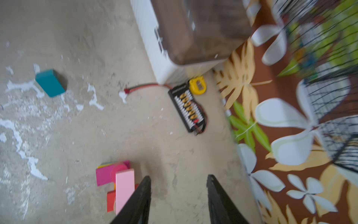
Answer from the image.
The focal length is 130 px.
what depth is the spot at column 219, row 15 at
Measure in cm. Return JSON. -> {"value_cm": 21.7}
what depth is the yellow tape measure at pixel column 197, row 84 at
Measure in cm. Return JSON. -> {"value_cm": 42.2}
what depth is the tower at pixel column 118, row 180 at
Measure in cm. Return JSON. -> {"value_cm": 20.7}
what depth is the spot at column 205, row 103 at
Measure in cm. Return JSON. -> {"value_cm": 44.9}
